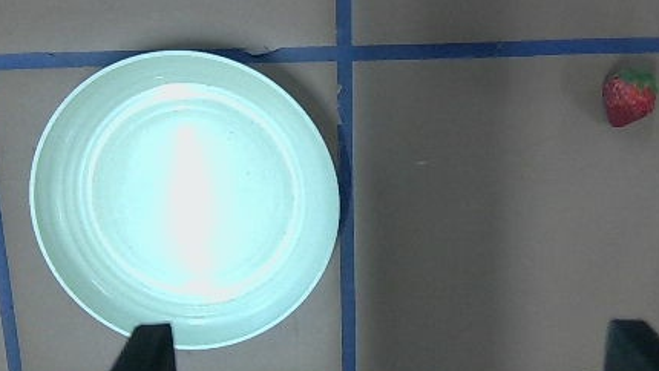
What direction, left or right, puts the gripper in line with the plate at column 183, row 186?
left
would 8 in of forward travel leave the gripper short of the plate
yes
